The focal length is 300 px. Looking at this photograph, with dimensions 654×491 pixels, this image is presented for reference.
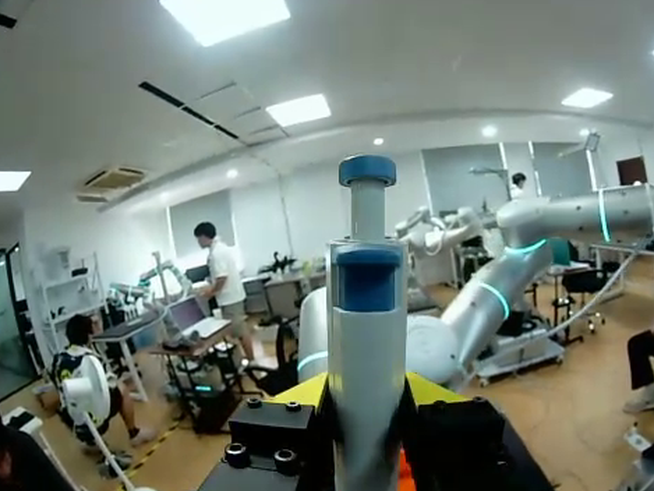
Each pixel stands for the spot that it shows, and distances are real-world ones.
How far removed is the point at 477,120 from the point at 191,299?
13.210ft

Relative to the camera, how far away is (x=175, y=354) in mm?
1685

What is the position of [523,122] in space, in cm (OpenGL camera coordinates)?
(286.1, 193.3, -345.1)

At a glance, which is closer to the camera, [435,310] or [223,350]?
[435,310]

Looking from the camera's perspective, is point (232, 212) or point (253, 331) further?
point (232, 212)

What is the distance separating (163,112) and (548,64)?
3613mm

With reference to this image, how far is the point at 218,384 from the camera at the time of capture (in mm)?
2396

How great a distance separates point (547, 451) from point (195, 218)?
245.15 inches

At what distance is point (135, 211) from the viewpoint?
494.2 cm

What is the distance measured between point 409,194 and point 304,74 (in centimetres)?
335.5

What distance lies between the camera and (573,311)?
7.716ft

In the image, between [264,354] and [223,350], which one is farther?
[264,354]

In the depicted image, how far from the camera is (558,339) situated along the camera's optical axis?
196.1cm

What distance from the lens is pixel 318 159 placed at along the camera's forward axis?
4.78 m

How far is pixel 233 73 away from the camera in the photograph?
1.94m

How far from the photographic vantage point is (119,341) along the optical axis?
2.32 metres

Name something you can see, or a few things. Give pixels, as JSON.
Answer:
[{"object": "white pipette", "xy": [367, 335]}]

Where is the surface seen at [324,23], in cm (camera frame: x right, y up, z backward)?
(-7.1, 145.3, -153.6)
